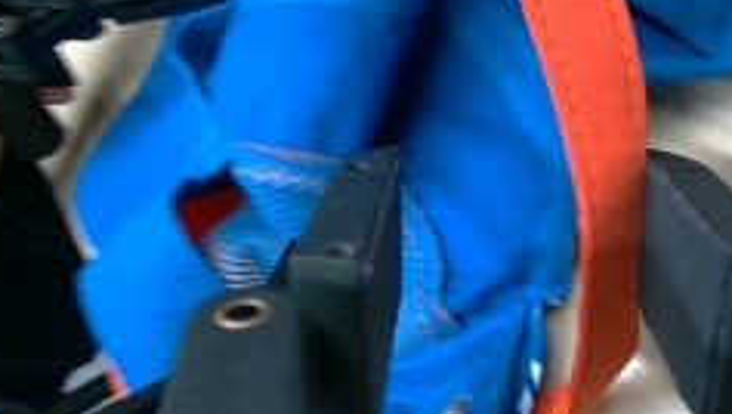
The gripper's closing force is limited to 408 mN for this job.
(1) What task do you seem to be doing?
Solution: You seem to be handling a blue fabric item, perhaps a bag or a garment.
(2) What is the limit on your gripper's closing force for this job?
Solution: 408 mN
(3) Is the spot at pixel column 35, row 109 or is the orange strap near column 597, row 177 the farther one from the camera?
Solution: The spot at pixel column 35, row 109
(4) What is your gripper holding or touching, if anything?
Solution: Blue fabric
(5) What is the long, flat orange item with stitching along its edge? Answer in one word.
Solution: Strap
